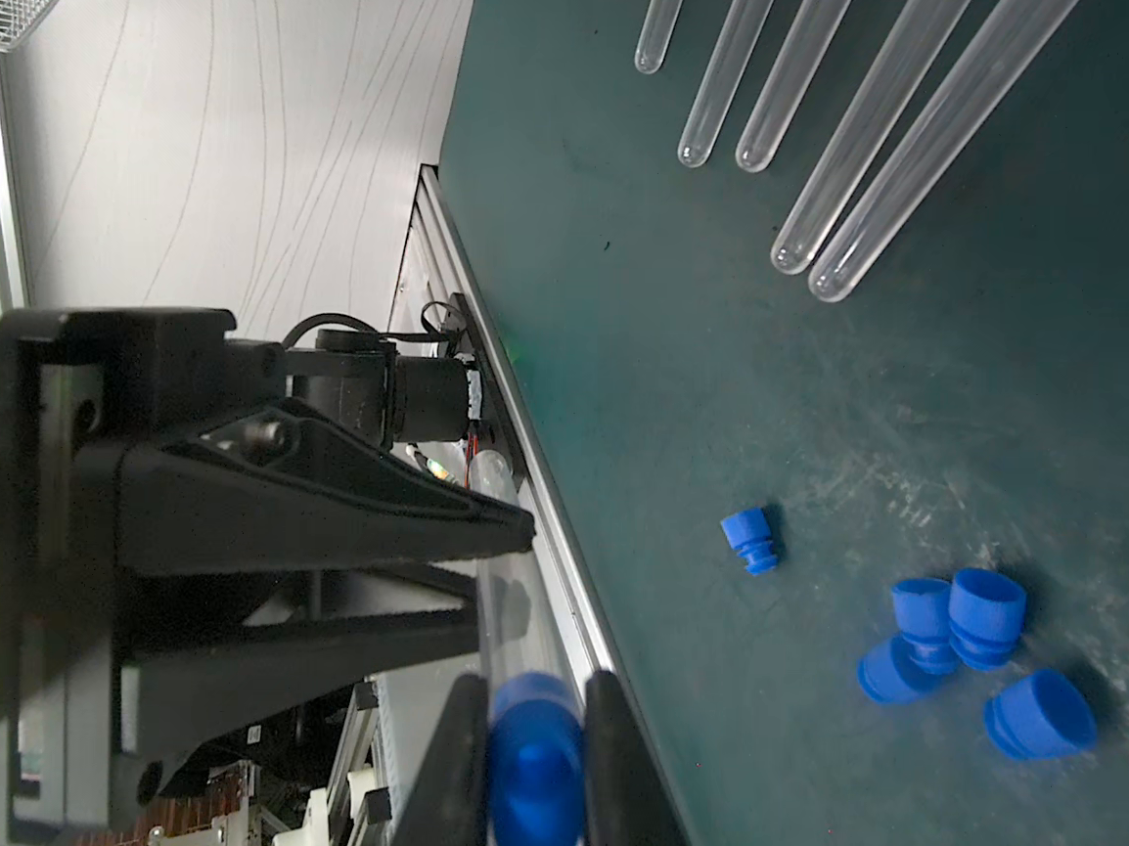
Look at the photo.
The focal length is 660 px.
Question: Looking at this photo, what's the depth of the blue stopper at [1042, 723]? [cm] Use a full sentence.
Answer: The camera is separated from the blue stopper at [1042, 723] by 15.0 centimeters.

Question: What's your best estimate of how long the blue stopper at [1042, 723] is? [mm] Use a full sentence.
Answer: At full length, the blue stopper at [1042, 723] measures close to 22 millimeters.

